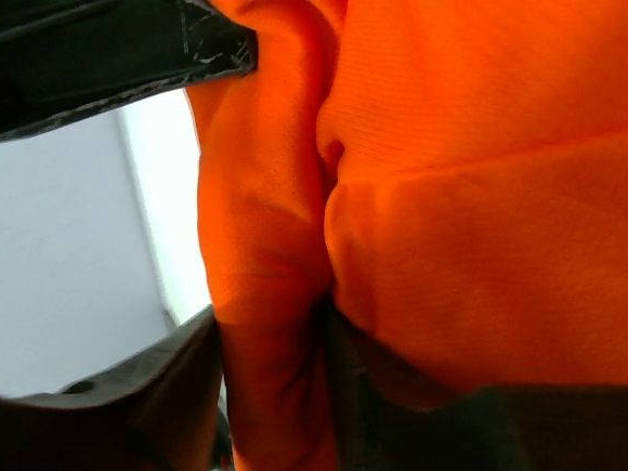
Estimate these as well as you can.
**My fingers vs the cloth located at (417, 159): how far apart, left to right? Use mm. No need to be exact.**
I'd say 30 mm right.

